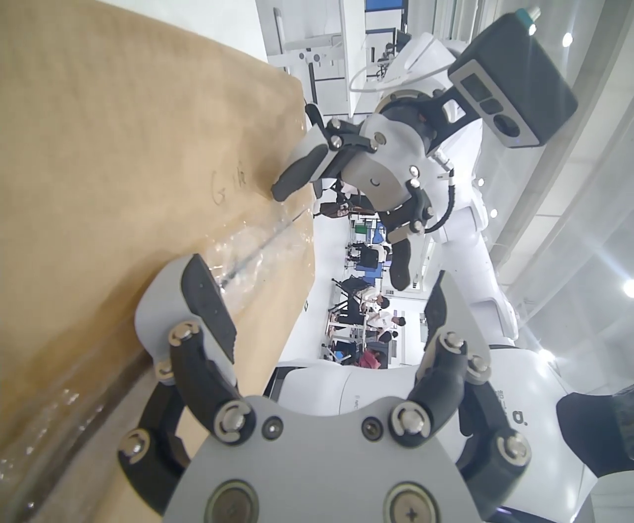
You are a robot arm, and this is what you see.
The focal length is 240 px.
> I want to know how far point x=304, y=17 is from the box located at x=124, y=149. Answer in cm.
Around 321 centimetres, point to point.
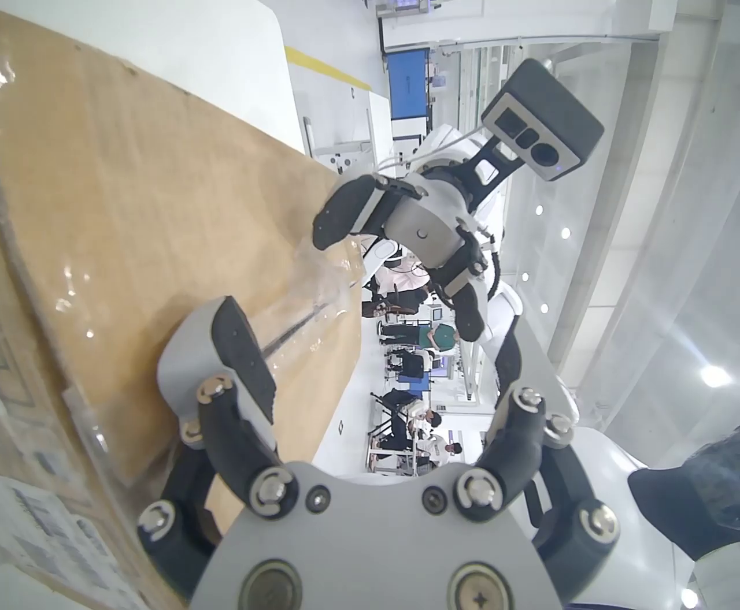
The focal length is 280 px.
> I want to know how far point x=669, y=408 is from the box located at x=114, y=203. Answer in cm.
Around 787 centimetres, point to point.
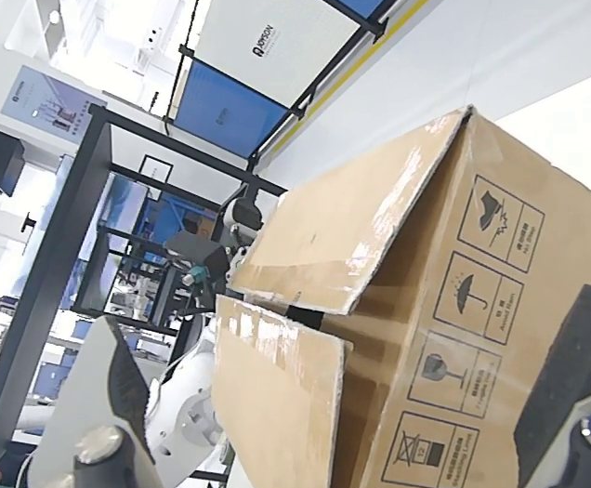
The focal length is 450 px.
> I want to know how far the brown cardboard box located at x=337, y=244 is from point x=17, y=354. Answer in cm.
Around 81 centimetres, point to point.
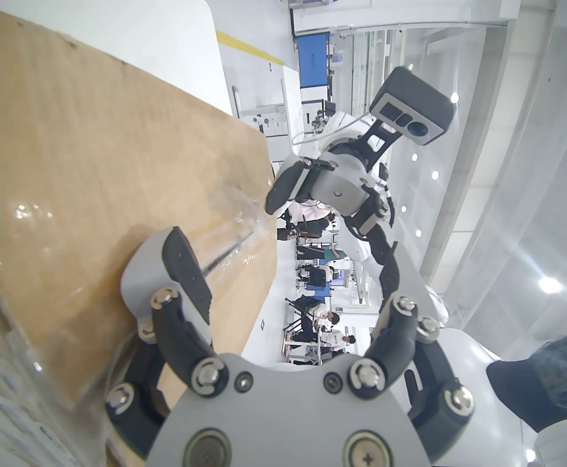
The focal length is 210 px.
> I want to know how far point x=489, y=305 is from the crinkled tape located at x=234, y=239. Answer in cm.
Around 817 centimetres, point to point.
